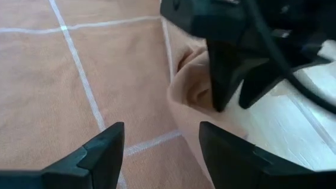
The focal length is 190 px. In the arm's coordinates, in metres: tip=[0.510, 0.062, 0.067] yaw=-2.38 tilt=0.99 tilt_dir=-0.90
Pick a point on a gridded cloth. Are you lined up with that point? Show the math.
Gridded cloth: pixel (27, 83)
Going straight down, the gripper lands at: (147, 169)
Offset right in the image: about -0.118 m
Offset up in the image: about 0.073 m
Image right, in the arm's axes = (cos(yaw), sin(yaw)) = (cos(-2.38), sin(-2.38)) = (-0.724, -0.690)
Image up, in the arm's axes = (-sin(yaw), cos(yaw)) = (0.690, -0.724)
Move = offset right * image right + offset up * image up = -0.118 * (-0.724, -0.690) + 0.073 * (0.690, -0.724) = (0.136, 0.029) m
Goal = tip + move = (0.510, 0.062) + (0.136, 0.029) = (0.646, 0.091) m
Distance to move = sqrt(0.136^2 + 0.029^2) = 0.139 m
Lined up (within 0.02 m)? 0.139 >= 0.02, so no
